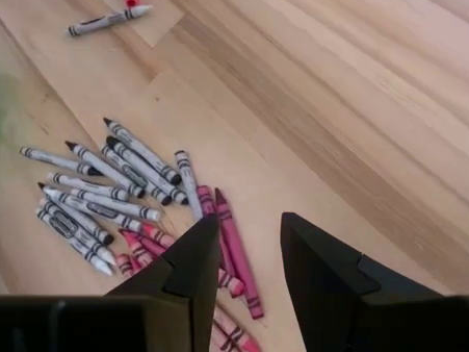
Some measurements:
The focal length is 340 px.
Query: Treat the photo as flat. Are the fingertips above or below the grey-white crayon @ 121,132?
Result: Below
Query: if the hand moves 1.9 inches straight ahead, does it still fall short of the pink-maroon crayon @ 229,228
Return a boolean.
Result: True
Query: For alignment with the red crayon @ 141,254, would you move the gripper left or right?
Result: left
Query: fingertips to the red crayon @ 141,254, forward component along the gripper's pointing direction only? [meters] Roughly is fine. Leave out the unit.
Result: 0.11
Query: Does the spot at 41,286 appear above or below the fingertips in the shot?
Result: Below
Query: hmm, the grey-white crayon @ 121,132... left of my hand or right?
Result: left
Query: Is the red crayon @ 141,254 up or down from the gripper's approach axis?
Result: down
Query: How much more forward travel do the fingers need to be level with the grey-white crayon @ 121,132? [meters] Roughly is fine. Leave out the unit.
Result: 0.18
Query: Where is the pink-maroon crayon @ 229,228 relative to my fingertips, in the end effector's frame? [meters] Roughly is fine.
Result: left: 0.01, down: 0.07, forward: 0.11
